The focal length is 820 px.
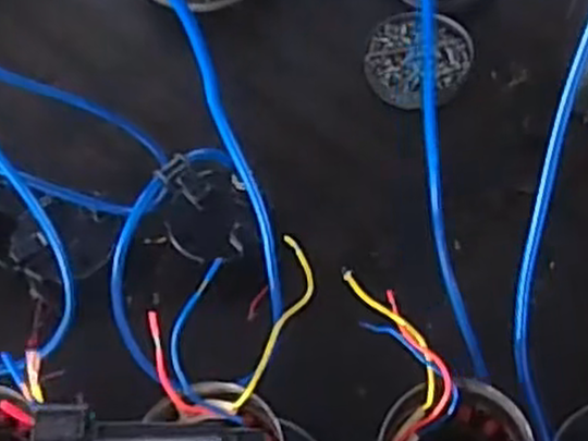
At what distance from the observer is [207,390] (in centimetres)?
50.8

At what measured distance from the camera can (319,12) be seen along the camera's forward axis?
875mm

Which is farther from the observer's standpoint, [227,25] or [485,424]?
[227,25]

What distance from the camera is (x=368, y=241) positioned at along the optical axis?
29.37 inches

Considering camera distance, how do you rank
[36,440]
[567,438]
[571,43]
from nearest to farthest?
[36,440]
[567,438]
[571,43]

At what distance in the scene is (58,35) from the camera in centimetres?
91.5

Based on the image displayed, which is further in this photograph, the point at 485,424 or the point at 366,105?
the point at 366,105

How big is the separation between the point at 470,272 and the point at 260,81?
30.9 cm

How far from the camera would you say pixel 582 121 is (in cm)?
79.6

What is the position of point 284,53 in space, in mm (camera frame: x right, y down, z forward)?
(-9, -175, 867)

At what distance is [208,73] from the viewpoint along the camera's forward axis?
0.523 metres

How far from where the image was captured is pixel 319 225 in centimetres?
77.4

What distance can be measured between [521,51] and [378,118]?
16.3 cm

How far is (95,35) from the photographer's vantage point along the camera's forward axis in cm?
91.4

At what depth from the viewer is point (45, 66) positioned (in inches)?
35.39

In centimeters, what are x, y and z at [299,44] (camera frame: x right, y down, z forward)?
(0.7, -18.5, 86.7)

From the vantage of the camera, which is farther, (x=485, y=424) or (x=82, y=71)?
(x=82, y=71)

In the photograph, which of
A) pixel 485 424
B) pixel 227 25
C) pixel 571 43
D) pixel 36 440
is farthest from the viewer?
pixel 227 25

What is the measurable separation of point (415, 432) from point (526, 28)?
487mm

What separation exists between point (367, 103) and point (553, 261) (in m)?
0.237

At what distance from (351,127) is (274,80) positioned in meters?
0.105

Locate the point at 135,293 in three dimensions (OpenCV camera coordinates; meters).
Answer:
(-0.138, 0.064, 0.731)

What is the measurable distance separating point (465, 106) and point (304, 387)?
0.327 metres
